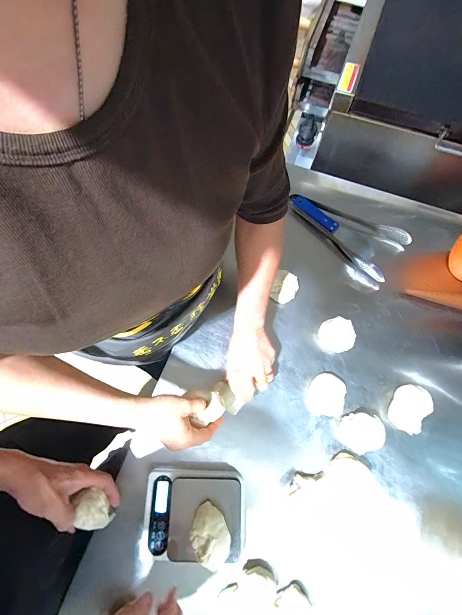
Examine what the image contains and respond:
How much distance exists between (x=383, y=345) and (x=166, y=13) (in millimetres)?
607

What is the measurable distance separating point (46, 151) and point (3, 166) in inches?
0.81

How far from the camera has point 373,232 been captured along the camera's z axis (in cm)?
59.6

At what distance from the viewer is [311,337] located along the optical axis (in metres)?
0.562

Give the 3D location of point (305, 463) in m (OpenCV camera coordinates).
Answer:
(0.143, 0.300, 0.506)

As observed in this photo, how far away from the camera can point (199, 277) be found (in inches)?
10.60

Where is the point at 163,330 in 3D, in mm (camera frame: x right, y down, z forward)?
(-110, 37, 429)

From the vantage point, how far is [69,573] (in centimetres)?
45.7

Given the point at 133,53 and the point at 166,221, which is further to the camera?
the point at 166,221

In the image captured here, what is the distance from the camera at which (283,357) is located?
0.550m

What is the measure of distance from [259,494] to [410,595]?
30.4 centimetres

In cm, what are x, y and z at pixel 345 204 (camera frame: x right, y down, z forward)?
(36.6, -32.9, 84.5)

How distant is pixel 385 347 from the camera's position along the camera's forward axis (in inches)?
22.22

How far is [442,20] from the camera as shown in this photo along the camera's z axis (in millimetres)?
702

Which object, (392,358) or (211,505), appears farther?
(392,358)

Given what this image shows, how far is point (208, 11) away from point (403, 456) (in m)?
0.678

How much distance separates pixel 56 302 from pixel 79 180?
9.1cm

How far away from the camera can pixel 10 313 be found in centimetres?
17.9

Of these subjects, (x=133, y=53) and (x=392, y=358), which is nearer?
(x=133, y=53)

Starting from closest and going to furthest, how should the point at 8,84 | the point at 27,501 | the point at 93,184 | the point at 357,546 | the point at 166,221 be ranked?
the point at 8,84 → the point at 93,184 → the point at 166,221 → the point at 27,501 → the point at 357,546

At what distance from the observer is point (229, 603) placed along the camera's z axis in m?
0.439

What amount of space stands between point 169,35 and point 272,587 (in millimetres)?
685

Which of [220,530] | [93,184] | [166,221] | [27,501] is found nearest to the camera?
[93,184]
